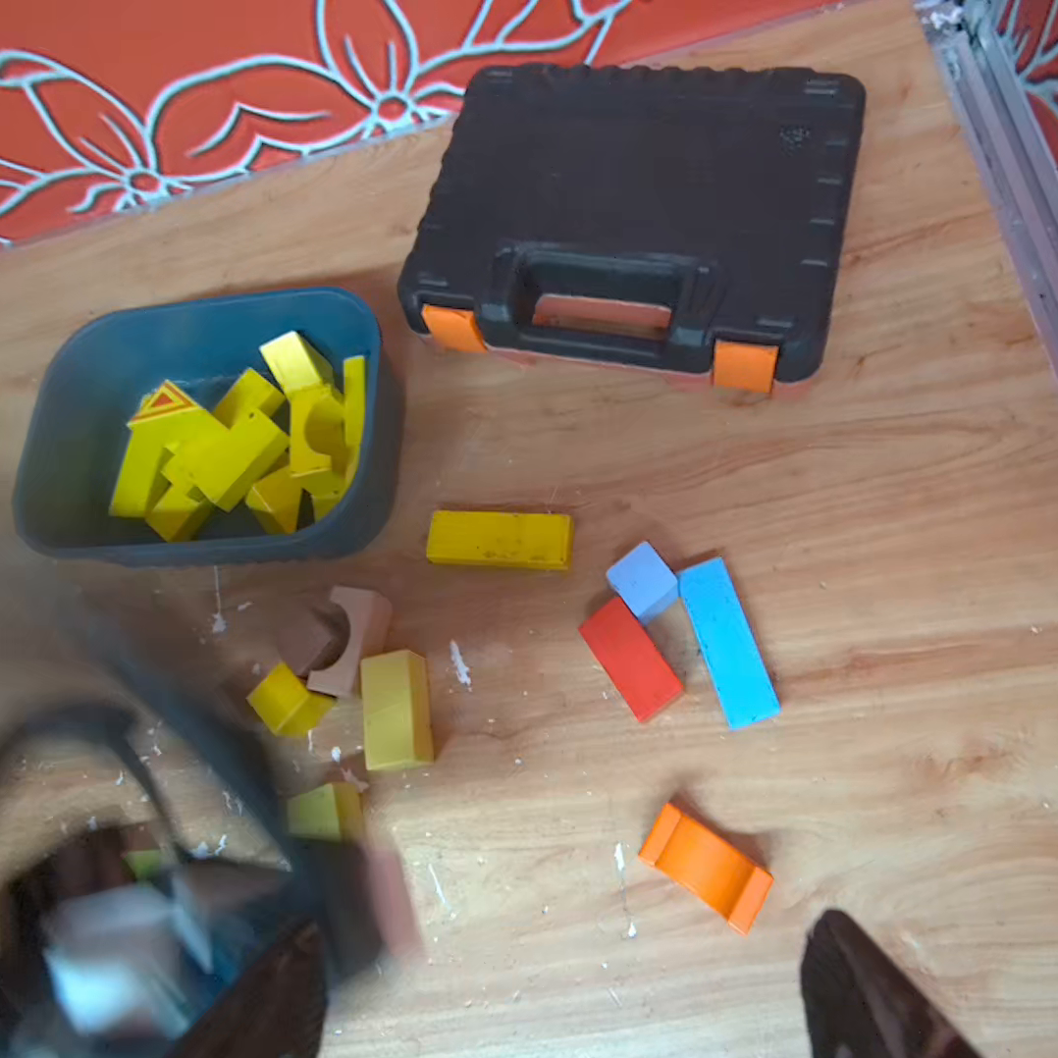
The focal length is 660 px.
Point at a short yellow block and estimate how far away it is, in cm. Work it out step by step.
Pixel: (469, 537)
Opposite edges: (429, 535), (570, 543)
Apparent size = sqrt((570 - 429)**2 + (543 - 535)**2) = 141 px
Real size ~ 9.1 cm
Distance = focal length * real size / apparent size = 660 * 9.1 / 141 = 42.6 cm
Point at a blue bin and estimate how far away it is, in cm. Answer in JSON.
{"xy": [188, 345], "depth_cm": 47.2}
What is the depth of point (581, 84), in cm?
44.1
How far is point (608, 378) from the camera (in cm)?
44.4
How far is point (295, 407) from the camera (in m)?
0.426
